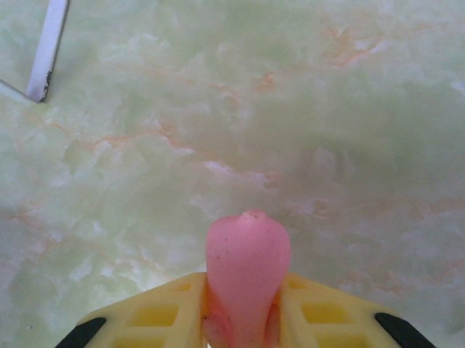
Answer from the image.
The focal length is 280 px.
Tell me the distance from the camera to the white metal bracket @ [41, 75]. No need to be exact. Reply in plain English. 17 centimetres from the camera.
